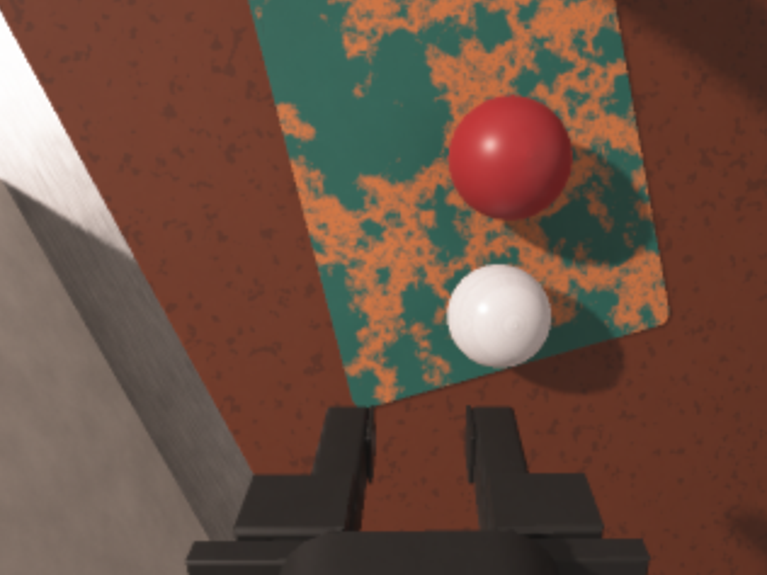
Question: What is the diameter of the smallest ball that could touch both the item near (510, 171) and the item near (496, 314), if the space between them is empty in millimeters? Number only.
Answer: 25

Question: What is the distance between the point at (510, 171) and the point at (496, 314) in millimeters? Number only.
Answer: 73

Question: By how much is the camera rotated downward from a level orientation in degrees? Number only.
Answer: 81

